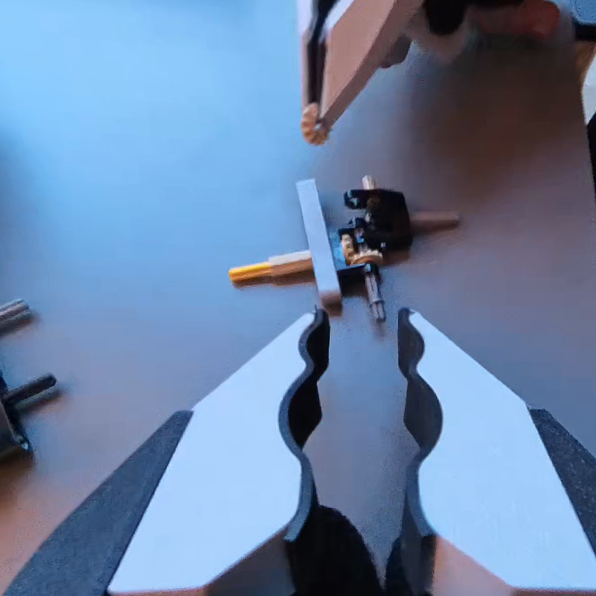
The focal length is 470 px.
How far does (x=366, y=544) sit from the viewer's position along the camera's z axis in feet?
0.444

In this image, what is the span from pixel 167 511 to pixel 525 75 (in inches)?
10.00

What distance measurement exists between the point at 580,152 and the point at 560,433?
17.7 centimetres

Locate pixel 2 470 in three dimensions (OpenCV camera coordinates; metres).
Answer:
(-0.093, 0.056, 0.157)

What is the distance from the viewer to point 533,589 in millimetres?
54

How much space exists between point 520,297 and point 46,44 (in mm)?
244

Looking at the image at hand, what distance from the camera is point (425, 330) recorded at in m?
0.119

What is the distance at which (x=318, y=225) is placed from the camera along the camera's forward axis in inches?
7.29

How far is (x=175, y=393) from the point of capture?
166 mm

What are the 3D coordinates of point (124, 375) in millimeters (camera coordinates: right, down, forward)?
(-59, 29, 171)

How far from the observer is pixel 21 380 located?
0.172 meters

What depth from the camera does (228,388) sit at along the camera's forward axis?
104 mm

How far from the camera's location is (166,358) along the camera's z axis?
0.173m

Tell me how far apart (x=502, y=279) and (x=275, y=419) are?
12.7 cm

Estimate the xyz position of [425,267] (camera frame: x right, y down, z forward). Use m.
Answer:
(0.052, -0.011, 0.184)

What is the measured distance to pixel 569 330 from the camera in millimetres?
166
